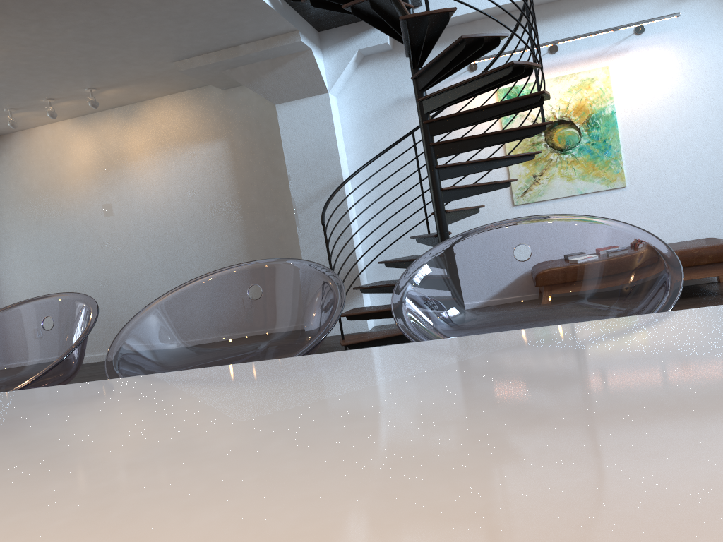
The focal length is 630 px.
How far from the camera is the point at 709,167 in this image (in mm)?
6044

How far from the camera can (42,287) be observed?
26.0 ft

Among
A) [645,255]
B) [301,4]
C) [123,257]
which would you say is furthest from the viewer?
[123,257]

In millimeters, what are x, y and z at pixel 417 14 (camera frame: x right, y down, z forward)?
(372, -1701, 4150)

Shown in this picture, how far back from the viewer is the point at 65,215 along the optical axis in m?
7.74

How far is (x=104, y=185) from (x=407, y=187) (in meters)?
3.70

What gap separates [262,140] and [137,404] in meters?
6.48

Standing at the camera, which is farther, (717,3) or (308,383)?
(717,3)

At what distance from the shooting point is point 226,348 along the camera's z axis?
1525 millimetres

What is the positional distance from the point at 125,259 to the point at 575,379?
7636 mm

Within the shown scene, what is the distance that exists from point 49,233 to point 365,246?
4.04m

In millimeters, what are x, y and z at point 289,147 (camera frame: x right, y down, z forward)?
(-765, -1322, 6683)

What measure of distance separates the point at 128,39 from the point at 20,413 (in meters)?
5.11

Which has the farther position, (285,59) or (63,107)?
(63,107)

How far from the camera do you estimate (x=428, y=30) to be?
14.8 ft

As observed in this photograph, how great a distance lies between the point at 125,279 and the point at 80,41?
3221 millimetres

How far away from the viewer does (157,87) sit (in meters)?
6.90

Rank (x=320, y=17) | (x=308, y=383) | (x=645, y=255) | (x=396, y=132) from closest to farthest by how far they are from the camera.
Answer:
(x=308, y=383), (x=645, y=255), (x=320, y=17), (x=396, y=132)

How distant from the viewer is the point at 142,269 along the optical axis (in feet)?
24.8

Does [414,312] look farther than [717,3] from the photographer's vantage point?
No

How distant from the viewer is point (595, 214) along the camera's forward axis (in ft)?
20.8

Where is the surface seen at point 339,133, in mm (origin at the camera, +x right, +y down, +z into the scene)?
(-232, -1477, 6734)

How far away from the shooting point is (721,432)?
44 cm
